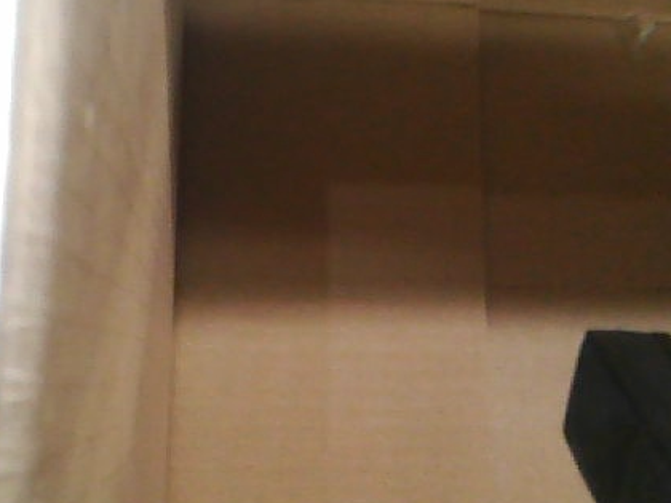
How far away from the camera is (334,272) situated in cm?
32.9

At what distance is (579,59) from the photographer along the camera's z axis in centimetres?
37.4

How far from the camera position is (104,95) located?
0.090 m

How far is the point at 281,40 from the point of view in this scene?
34.5 cm

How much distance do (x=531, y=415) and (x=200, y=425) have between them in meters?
0.135

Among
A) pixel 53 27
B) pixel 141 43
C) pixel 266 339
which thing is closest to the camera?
pixel 53 27

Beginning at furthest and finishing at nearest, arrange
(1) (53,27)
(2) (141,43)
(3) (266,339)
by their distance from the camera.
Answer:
1. (3) (266,339)
2. (2) (141,43)
3. (1) (53,27)

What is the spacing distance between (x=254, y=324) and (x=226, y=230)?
4.1cm

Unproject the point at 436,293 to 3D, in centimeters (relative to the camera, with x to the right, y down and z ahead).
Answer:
(4.3, 1.7, 33.7)

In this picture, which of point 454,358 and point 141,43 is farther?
point 454,358

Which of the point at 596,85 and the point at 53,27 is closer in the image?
the point at 53,27

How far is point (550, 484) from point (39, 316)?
0.974ft

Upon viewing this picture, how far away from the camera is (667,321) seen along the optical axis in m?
0.354

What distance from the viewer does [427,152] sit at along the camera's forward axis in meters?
0.348

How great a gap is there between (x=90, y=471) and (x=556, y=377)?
272 mm

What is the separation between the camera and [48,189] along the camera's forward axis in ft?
0.229

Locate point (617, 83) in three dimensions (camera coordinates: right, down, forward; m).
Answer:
(0.132, -0.079, 0.376)

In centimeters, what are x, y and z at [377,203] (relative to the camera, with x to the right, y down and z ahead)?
(1.8, -2.1, 33.9)

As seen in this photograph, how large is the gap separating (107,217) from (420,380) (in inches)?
9.64

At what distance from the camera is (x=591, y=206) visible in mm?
363

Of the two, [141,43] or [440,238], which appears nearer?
[141,43]

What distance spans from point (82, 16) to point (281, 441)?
25.4 cm

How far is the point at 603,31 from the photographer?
38.0 centimetres
